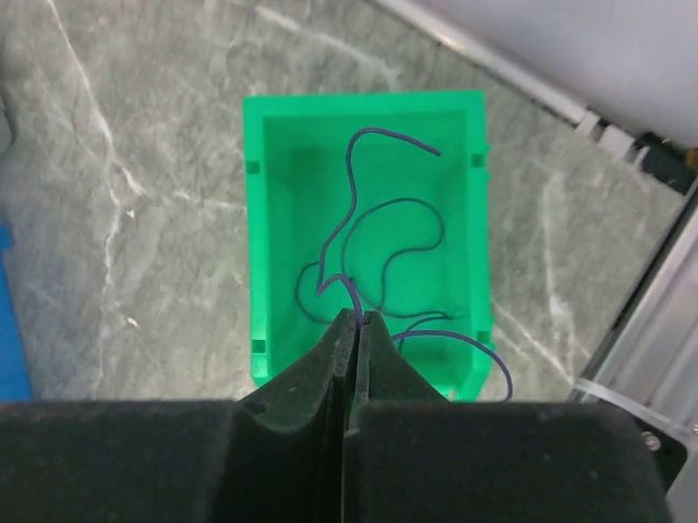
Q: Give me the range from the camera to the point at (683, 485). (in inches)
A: That's 12.4 in.
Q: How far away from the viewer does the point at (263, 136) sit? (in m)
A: The depth is 0.235 m.
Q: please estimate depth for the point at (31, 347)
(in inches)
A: Around 12.8 in.
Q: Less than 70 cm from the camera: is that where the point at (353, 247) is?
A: Yes.
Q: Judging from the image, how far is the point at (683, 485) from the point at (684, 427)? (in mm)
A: Approximately 43 mm.
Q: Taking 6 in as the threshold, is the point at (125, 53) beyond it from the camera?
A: Yes.
